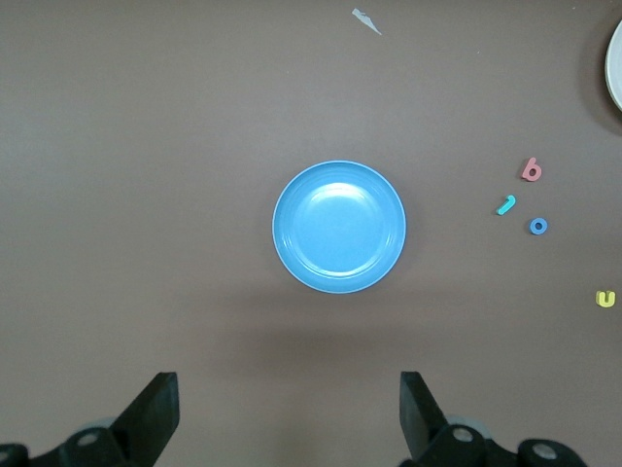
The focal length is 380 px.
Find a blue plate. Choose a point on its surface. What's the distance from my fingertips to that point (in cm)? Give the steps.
Where the fingertips would meet: pixel (290, 380), depth ≈ 16.4 cm
Blue plate: pixel (340, 219), depth ≈ 57.3 cm
Forward = object depth - fingertip depth = 57.3 - 16.4 = 40.9 cm
Right of the fingertips ≈ 5.1 cm
Down from the fingertips ≈ -9.0 cm
Distance = sqrt(forward^2 + right^2 + down^2) = sqrt(40.9^2 + 5.1^2 + (-9.0)^2) = 42.2 cm
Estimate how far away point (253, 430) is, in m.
0.622
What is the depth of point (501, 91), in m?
0.552
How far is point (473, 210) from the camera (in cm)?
57.1
